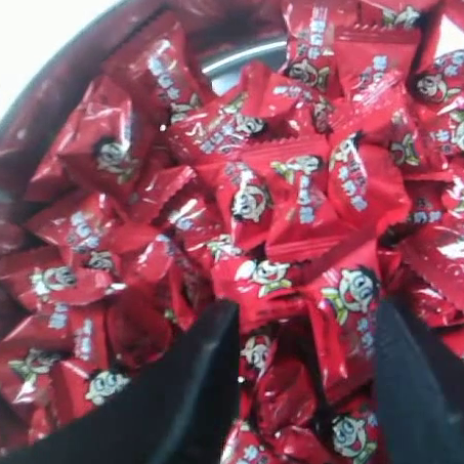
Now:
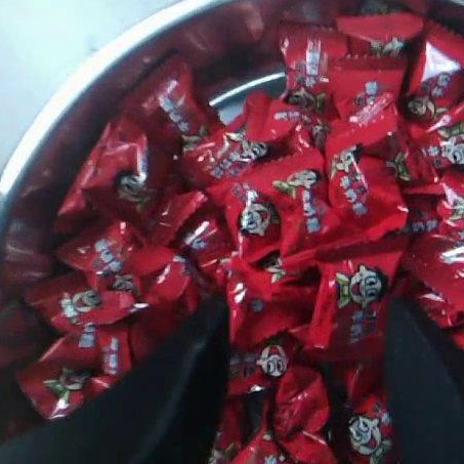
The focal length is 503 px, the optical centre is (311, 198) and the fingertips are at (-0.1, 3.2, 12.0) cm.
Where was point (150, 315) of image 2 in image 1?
[128, 298]
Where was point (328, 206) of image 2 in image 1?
[325, 196]
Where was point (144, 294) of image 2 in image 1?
[123, 274]
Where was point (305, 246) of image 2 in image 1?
[296, 237]
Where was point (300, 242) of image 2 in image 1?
[290, 232]
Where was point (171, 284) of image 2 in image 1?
[153, 265]
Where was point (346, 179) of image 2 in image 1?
[345, 170]
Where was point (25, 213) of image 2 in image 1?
out of view
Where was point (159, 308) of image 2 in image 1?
[138, 291]
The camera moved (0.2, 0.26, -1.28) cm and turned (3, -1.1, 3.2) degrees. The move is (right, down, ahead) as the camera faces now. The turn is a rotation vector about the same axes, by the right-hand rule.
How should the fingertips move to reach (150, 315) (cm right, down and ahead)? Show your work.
In image 1: (128, 298)
Lens distortion: small
Corrected for the turn = (128, 298) rotated by (-3, 1.1, -3.2) degrees = (143, 335)
Parallax in y = 335 - 315 = 20 px
Pixels from centre = 335 - 198 = 137 px
Depth = (focal length × move down - pixels from centre × move ahead) / parallax = (503 × 0.26 - 137 × (-1.28)) / 20 = (130.78 - (-175.36)) / 20 = 306.14 / 20 = 15.3 cm
Right of the camera = (x - centre x) × depth / focal length = (150 - 311) × 15.3 / 503 = -4.9 cm
Down from the camera = (y - centre y) × depth / focal length = (315 - 198) × 15.3 / 503 = 3.6 cm
From the fingertips = (right, down, depth) - fingertips = (-4.9, 3.6, 15.3) - (-0.1, 3.2, 12.0) = (-4.8, 0.4, 3.3) cm
Between the fingers? no
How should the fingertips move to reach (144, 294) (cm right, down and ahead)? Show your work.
In image 1: (123, 274)
Lens distortion: small
Corrected for the turn = (123, 274) rotated by (-3, 1.1, -3.2) degrees = (137, 311)
Parallax in y = 311 - 294 = 17 px
Pixels from centre = 311 - 198 = 113 px
Depth = (focal length × move down - pixels from centre × move ahead) / parallax = (503 × 0.26 - 113 × (-1.28)) / 17 = (130.78 - (-144.64)) / 17 = 275.42 / 17 = 16.2 cm
Right of the camera = (x - centre x) × depth / focal length = (144 - 311) × 16.2 / 503 = -5.4 cm
Down from the camera = (y - centre y) × depth / focal length = (294 - 198) × 16.2 / 503 = 3.1 cm
From the fingertips = (right, down, depth) - fingertips = (-5.4, 3.1, 16.2) - (-0.1, 3.2, 12.0) = (-5.3, -0.1, 4.2) cm
Between the fingers? no
